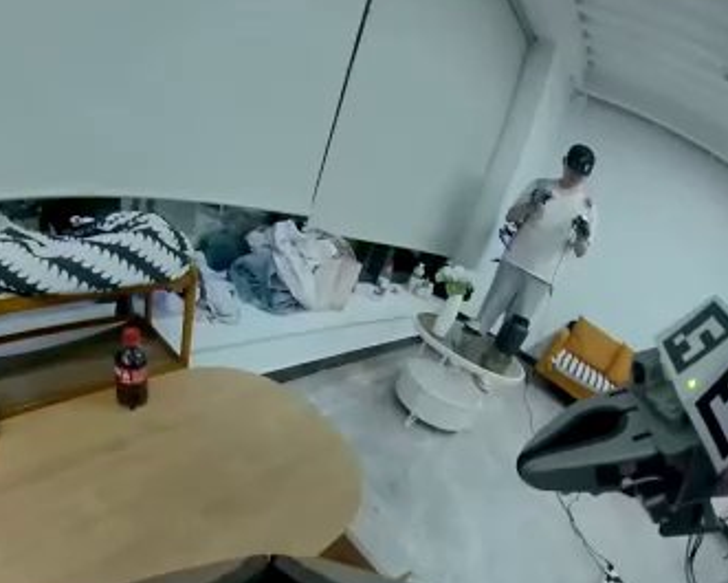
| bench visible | Yep |
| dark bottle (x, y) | <133, 370> |
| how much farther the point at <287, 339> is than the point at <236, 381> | 70 cm |
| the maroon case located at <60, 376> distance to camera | Not in frame |
